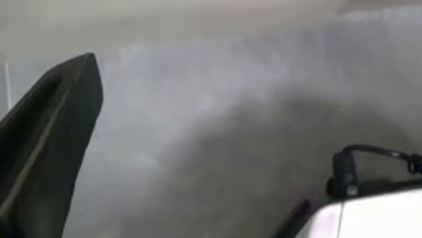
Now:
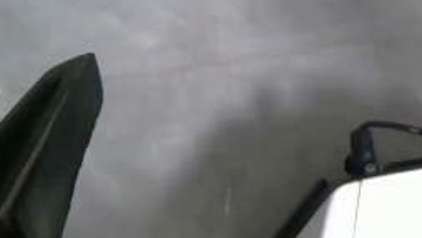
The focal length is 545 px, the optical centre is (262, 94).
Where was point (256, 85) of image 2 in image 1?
hidden
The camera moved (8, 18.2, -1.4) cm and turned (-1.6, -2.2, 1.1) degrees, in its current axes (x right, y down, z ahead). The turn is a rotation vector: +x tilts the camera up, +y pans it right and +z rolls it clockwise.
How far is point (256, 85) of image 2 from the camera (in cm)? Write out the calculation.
Match in image 1: hidden, so can't triangulate
Estimated depth ~ 78.3 cm
